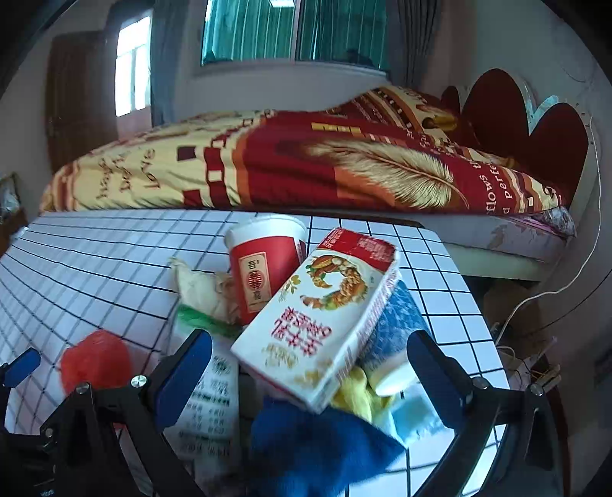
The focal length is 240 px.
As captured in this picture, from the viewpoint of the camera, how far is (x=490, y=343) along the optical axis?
0.628 ft

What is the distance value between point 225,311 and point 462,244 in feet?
1.774

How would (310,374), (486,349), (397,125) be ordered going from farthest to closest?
1. (397,125)
2. (486,349)
3. (310,374)

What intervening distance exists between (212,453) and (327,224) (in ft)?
1.073

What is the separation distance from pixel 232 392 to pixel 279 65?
1966mm

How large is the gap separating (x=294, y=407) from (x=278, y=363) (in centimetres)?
3.0

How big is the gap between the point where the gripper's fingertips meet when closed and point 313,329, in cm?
1.9

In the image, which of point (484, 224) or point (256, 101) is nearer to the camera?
point (484, 224)

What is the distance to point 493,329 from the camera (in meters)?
0.655

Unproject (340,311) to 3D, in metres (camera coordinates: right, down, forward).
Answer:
(0.016, 0.024, 0.116)

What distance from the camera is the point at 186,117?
1.483m

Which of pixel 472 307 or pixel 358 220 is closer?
pixel 472 307

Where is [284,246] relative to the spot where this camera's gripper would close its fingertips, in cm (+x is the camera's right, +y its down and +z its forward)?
(-1.8, -4.9, 3.4)

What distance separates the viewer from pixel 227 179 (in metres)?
0.391

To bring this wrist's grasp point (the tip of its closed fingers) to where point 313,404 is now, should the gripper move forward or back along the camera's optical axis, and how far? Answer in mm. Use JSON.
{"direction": "back", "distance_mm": 37}

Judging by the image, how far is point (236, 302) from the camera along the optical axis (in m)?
0.185

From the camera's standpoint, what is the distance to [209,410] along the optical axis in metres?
0.112

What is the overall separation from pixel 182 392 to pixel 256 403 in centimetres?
9.9

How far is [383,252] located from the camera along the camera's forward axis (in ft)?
0.463

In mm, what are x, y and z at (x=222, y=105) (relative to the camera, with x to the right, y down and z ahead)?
(-676, -1253, 1455)

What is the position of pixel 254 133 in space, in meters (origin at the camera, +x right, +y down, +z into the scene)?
(-0.129, -0.310, 0.485)

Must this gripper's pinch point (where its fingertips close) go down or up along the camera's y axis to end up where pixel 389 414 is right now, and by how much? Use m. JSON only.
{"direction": "down", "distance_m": 0.051}

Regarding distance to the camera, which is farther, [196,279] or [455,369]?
[196,279]

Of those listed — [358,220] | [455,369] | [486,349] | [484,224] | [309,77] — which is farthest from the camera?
[309,77]

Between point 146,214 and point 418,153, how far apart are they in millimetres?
573

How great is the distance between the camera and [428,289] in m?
0.257

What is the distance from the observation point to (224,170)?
0.387m
